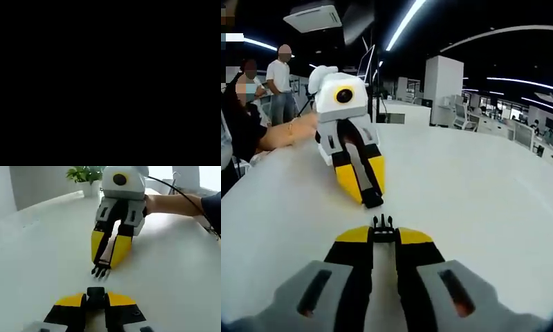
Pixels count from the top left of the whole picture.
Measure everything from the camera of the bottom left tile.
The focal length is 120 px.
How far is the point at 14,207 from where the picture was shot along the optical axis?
2028 millimetres

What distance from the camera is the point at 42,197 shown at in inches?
94.01

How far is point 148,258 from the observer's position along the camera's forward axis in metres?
0.201

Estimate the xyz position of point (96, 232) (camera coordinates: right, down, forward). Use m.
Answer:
(-0.022, -0.026, 0.187)

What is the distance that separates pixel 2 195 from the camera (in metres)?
1.593

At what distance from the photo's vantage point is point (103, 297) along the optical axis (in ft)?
0.386

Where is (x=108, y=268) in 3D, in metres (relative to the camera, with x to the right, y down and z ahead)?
(-0.002, 0.027, 0.169)

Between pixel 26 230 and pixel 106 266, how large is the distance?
328mm

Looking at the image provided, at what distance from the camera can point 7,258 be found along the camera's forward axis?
7.71 inches

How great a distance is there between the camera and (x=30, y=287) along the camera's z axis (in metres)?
0.142

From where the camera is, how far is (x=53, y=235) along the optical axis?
287 mm

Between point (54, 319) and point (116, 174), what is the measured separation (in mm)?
196

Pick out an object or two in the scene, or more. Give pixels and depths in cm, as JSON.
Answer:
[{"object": "white table", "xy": [7, 282], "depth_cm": 13.9}, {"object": "potted plant", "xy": [87, 170], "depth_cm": 71.7}, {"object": "buckle", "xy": [95, 293], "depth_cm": 12.2}]

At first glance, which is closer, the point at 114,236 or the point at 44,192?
the point at 114,236

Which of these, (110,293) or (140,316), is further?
(110,293)

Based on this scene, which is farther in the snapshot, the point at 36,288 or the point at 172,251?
the point at 172,251

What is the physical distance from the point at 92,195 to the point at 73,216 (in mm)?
510

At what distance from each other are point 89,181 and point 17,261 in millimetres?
772
